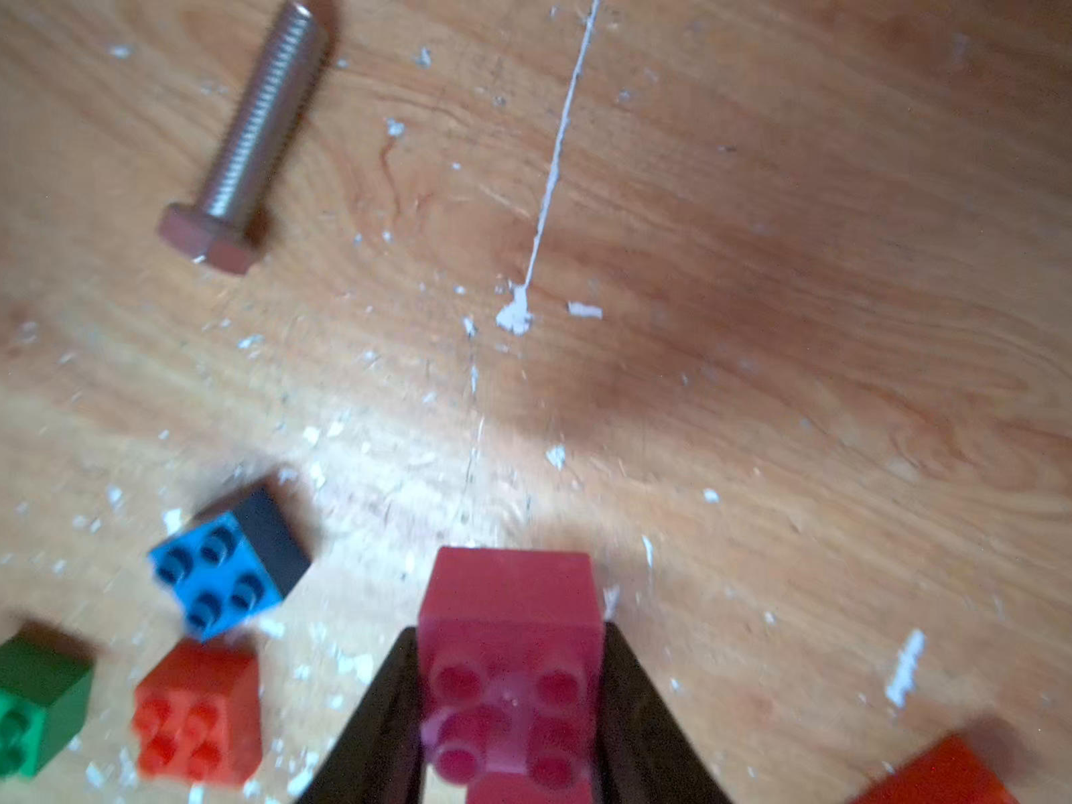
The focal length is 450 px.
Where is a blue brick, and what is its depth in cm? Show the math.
Position in the image: (234, 565)
Edge pixels: (206, 522), (258, 612)
Size in the image = √((258 - 206)² + (612 - 522)²) = 104 px
Physical size ≈ 3.0 cm
Distance from the camera = focal length × physical size / size in the image = 450 × 3.0 / 104 = 13.0 cm
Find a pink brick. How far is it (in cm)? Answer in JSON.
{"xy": [511, 618], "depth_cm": 7.2}
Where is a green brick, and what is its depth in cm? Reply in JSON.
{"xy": [20, 705], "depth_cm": 15.7}
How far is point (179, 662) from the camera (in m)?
0.162
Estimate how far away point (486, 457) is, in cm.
14.6
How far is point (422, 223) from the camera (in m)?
0.132
